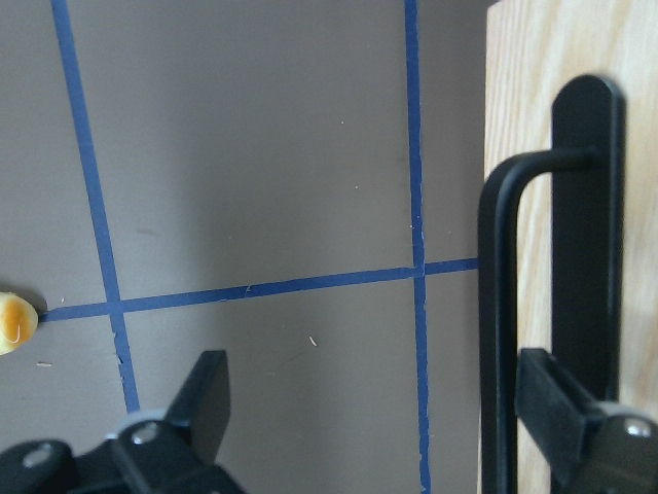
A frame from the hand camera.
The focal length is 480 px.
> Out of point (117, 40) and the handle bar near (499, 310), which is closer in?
handle bar near (499, 310)
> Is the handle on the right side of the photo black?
Yes, the handle on the right is black.
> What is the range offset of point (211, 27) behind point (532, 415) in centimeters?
19.8
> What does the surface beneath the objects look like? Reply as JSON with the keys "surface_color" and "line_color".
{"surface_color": "grey", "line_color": "blue"}
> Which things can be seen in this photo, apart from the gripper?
Black handle, wooden board, blue lines, small yellow-and-white object
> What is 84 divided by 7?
84 divided by 7 is 12.
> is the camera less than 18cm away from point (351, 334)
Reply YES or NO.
NO
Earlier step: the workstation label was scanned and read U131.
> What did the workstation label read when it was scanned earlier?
U131
